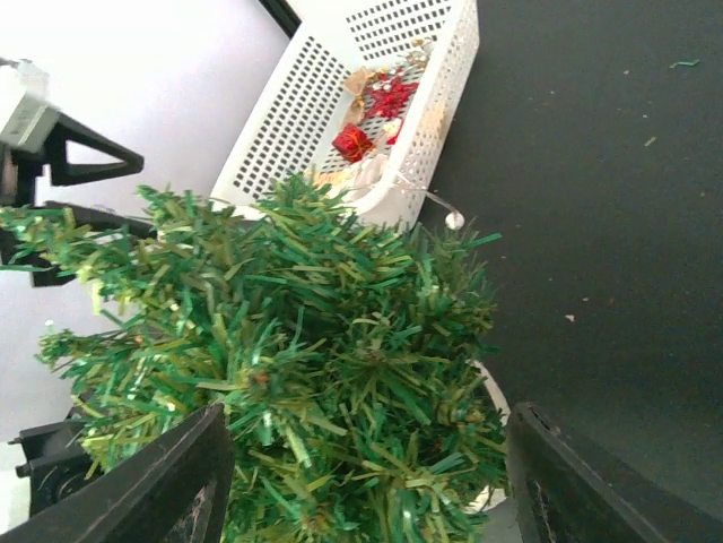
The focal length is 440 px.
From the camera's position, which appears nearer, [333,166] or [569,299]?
[569,299]

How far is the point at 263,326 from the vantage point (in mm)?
151

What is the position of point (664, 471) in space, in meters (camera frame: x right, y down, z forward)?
(0.184, 0.118, 0.261)

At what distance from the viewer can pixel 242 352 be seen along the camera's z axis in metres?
0.138

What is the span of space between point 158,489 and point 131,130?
0.758m

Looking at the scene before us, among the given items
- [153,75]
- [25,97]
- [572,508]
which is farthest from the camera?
[153,75]

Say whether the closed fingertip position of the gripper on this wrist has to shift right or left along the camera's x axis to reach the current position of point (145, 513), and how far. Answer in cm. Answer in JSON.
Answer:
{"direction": "left", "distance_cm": 3.2}

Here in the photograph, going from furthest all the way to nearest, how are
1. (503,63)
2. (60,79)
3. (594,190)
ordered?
(60,79), (503,63), (594,190)

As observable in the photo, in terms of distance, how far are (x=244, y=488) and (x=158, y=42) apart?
30.32 inches

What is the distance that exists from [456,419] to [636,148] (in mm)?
327

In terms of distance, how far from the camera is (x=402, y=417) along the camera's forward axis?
5.99 inches

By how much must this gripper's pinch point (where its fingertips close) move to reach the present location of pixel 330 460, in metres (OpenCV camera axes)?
(-0.011, 0.026, 0.043)

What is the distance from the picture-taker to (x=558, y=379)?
1.041ft

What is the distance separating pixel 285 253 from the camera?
0.541ft

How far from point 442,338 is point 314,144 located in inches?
19.30

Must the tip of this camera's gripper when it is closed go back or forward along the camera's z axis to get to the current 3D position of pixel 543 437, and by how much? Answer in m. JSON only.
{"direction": "back", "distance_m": 0.020}

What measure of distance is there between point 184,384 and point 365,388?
0.190 ft

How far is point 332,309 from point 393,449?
55 millimetres

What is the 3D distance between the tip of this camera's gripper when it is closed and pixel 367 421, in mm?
54

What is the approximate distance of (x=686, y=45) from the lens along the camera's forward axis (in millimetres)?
381

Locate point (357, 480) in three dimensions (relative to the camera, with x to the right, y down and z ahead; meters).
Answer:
(0.000, 0.066, 0.141)

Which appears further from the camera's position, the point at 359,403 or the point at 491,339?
the point at 491,339

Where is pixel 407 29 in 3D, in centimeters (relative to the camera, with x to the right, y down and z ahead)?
(6.5, -31.6, 57.2)

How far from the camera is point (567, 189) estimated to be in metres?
0.382

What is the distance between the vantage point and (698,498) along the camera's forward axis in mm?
248

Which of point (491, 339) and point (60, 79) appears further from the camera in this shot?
point (60, 79)

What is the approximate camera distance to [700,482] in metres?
0.250
